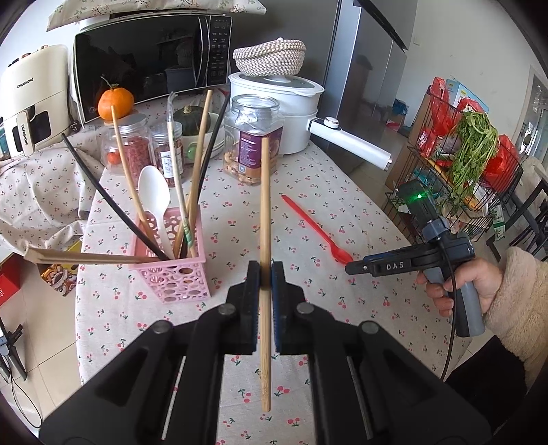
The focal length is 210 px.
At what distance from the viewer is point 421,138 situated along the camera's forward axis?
0.458m

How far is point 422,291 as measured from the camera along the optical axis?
0.887 feet

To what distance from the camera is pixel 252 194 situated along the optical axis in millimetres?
403

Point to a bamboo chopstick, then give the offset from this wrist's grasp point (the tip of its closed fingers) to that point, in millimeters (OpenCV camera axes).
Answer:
(264, 218), offset (0, -32, 5)

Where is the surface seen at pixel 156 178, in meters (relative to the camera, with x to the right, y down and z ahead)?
(-0.115, -0.039, 0.201)

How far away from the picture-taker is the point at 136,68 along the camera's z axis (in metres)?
0.353

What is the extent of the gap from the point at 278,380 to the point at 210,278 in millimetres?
161

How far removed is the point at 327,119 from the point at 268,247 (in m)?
0.401

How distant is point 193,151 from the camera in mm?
370

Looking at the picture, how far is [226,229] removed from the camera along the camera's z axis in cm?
33.6

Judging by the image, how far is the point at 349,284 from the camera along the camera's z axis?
28.4 centimetres

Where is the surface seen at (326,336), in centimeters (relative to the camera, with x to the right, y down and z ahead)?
(2.1, 4.2, 6.2)

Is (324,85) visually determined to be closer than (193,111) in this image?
No

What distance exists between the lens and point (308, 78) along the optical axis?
56.0 cm

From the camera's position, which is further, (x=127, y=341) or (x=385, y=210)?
(x=385, y=210)

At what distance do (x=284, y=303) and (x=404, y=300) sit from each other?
298 mm

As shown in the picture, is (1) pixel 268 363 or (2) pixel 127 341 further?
(2) pixel 127 341

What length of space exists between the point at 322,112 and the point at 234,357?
66.6cm
